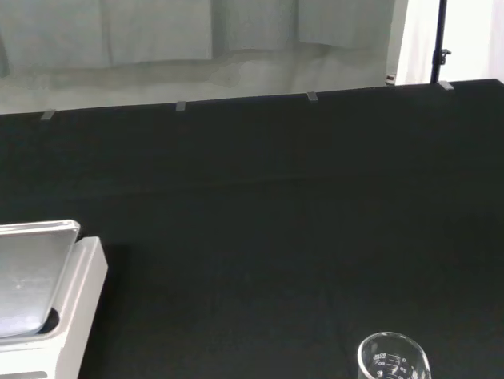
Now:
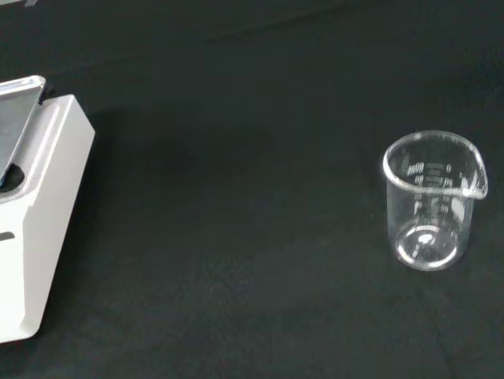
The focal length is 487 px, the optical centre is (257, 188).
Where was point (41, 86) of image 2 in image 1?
[74, 231]
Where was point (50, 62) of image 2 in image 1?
[65, 185]
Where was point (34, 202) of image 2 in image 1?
[65, 343]
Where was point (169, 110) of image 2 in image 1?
[173, 252]
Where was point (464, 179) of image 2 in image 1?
[414, 371]
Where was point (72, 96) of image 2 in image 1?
[97, 238]
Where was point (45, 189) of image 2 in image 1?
[72, 329]
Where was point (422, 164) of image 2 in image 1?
[384, 354]
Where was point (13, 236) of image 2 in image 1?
[46, 376]
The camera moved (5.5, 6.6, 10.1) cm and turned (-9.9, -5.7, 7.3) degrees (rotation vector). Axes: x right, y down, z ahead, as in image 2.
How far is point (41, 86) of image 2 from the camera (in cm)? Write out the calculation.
Match in image 1: (74, 231)
Lens distortion: small
Corrected for the turn = (74, 231) rotated by (9.9, 5.7, -7.3) degrees = (129, 166)
Disparity in x = 129 − 41 = 88 px
Pixels from centre = 129 − 257 = -128 px
Depth = (focal length × move right − pixels from centre × move ahead) / disparity = (487 × 5.5 − (-128) × 10.1) / 88 = (2678.5 − (-1292.8)) / 88 = 3971.3 / 88 = 45.1 cm
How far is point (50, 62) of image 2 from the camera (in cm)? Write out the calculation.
Match in image 1: (65, 185)
Lens distortion: small
Corrected for the turn = (65, 185) rotated by (9.9, 5.7, -7.3) degrees = (113, 123)
Disparity in x = 113 − 50 = 63 px
Pixels from centre = 113 − 257 = -144 px
Depth = (focal length × move right − pixels from centre × move ahead) / disparity = (487 × 5.5 − (-144) × 10.1) / 63 = (2678.5 − (-1454.4)) / 63 = 4132.9 / 63 = 65.6 cm
